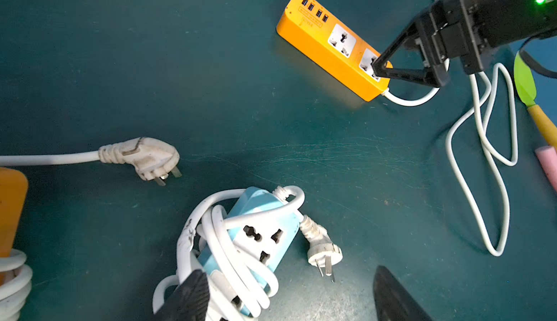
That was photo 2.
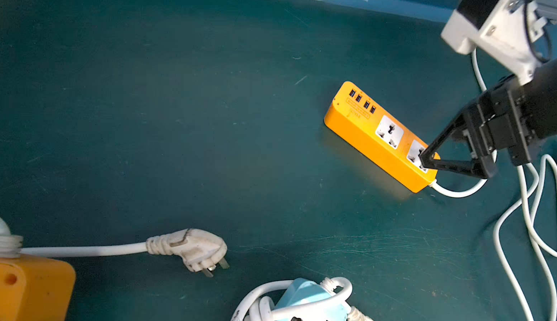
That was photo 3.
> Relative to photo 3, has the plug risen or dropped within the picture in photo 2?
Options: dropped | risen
risen
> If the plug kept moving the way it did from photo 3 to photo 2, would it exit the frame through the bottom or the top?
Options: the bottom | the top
the top
